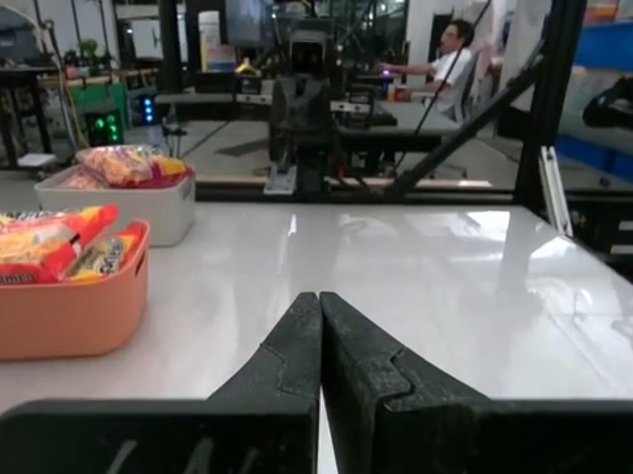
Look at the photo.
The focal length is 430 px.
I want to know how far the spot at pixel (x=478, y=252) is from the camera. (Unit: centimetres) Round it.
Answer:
57 centimetres
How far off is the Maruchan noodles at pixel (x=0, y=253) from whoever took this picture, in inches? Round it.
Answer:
12 inches
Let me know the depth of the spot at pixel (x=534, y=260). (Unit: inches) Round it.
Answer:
22 inches
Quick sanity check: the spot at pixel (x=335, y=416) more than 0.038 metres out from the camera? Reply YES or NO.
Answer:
YES
